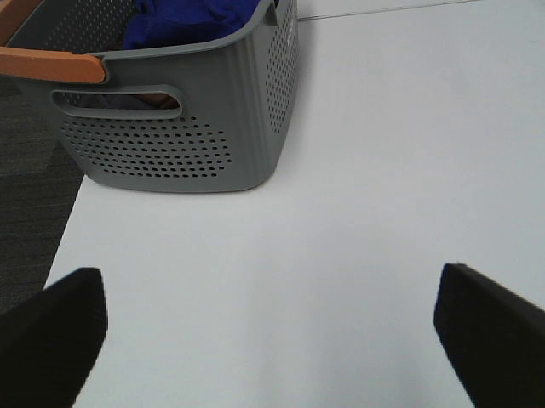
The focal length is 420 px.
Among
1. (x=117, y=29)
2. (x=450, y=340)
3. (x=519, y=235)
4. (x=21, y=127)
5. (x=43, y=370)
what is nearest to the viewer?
(x=43, y=370)

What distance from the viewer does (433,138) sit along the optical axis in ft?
1.60

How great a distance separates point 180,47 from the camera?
1.055 ft

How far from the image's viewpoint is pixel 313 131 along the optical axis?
52.1 cm

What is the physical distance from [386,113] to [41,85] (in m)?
0.38

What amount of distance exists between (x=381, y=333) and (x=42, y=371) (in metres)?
0.31

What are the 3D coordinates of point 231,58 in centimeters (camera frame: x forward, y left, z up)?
(33.5, 3.2, 10.1)

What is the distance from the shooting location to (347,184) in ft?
1.51

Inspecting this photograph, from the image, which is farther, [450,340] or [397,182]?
[397,182]

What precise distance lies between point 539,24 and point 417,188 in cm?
36.5

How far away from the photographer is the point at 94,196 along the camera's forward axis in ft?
1.62

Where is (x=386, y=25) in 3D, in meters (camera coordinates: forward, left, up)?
(0.651, -0.177, 0.247)

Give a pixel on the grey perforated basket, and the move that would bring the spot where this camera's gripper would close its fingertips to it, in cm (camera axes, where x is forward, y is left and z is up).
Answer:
[171,127], offset (26.7, 9.1, 8.5)

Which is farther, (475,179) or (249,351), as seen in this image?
(475,179)

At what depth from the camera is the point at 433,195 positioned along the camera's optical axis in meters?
0.44

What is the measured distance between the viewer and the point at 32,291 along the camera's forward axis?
49.69 inches

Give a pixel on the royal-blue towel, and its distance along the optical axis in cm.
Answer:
(192, 20), 53.2 cm

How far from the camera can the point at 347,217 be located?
1.423 feet

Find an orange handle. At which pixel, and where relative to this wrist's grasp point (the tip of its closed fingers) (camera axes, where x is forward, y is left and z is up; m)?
[51, 64], offset (0.216, 0.174, 0.128)

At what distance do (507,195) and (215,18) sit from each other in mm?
394
